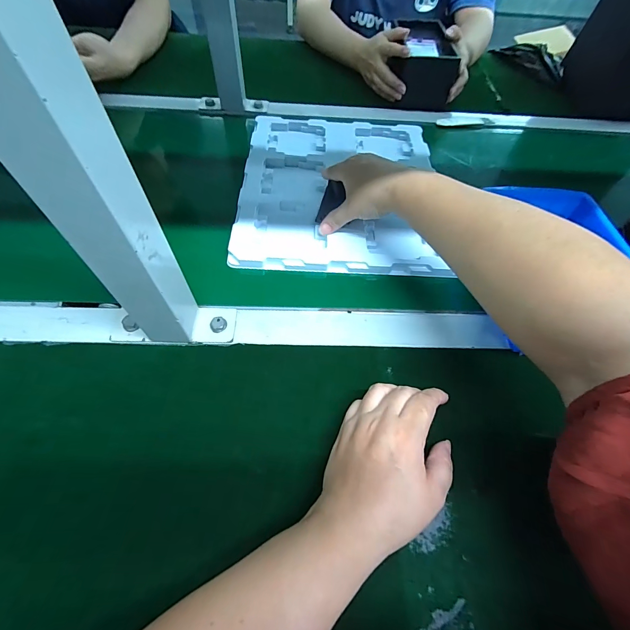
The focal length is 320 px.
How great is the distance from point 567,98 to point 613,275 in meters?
0.774

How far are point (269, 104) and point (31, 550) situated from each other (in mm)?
665

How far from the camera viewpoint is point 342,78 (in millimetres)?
760

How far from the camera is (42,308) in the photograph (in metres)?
0.326

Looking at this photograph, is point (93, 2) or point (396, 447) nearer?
point (396, 447)

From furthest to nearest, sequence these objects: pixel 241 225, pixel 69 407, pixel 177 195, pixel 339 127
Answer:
pixel 177 195, pixel 339 127, pixel 241 225, pixel 69 407

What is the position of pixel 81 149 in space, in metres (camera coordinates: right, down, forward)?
(-0.112, -0.079, 0.152)

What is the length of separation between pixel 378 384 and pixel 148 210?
8.60 inches

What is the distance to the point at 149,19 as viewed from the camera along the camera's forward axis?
25.26 inches

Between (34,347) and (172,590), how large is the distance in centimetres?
25.1

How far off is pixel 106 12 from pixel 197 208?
0.571m

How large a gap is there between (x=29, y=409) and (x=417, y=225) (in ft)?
1.235

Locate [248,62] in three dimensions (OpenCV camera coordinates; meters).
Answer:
(-0.153, -0.584, 0.734)

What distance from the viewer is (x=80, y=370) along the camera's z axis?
0.972ft

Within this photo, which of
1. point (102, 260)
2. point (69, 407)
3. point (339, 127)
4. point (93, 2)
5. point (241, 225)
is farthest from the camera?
point (93, 2)

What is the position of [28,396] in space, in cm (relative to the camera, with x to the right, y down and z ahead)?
(-25.2, 7.1, 27.8)

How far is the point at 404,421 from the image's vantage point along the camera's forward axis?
22.5 cm

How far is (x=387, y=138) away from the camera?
529 mm

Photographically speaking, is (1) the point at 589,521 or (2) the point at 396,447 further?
(2) the point at 396,447

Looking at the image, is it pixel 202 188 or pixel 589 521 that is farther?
pixel 202 188

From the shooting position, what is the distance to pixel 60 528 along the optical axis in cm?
23.4

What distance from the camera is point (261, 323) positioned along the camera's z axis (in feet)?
1.090

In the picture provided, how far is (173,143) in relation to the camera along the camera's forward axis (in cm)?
102.3
